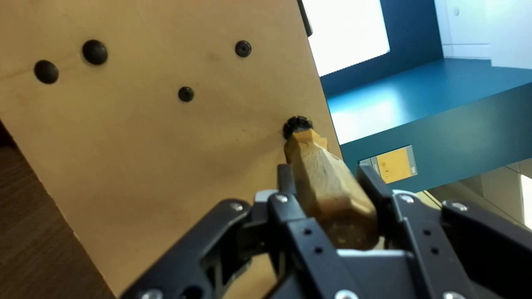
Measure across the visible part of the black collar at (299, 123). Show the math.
Actual span ≈ 2.9 cm
Opposite edges: (282, 131), (310, 119)
Span in pixels = √((310 - 282)² + (131 - 119)²) = 30 px
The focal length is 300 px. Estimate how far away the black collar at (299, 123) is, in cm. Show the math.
Distance = focal length × actual span / span in pixels = 300 × 2.9 / 30 = 29.0 cm
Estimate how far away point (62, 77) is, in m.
0.281
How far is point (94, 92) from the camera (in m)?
0.286
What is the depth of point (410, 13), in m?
3.302
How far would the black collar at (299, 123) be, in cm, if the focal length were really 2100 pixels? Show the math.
Distance = focal length × actual span / span in pixels = 2100 × 2.9 / 30 = 203.0 cm
